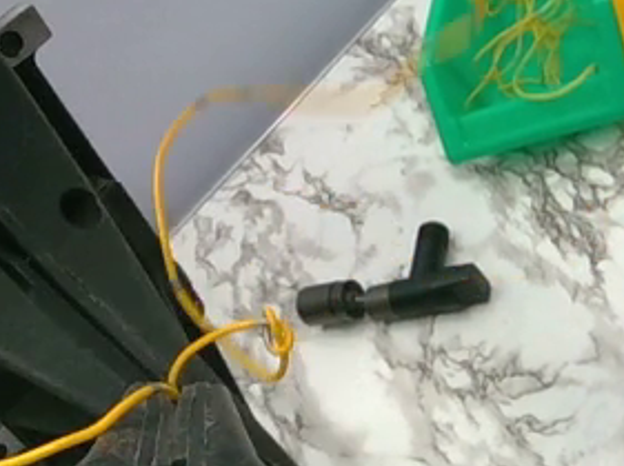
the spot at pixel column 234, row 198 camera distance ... 764 millimetres
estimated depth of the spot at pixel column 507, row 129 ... 554 millimetres
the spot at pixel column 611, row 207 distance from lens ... 518 millimetres
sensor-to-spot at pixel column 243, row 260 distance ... 702 millimetres
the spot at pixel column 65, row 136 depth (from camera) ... 209 millimetres
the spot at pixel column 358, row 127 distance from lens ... 712 millimetres
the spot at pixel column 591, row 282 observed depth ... 496 millimetres
